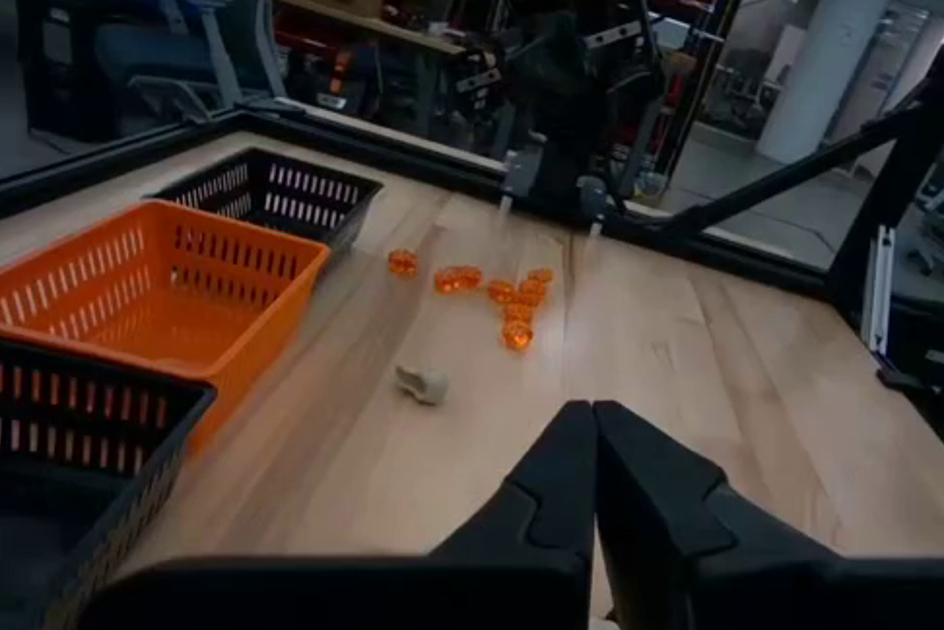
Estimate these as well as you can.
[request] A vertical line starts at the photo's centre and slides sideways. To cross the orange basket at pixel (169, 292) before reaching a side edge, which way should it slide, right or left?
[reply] Left.
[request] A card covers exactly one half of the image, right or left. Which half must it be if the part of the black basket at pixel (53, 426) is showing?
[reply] Right.
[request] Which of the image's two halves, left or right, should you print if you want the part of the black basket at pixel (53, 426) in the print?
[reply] Left.
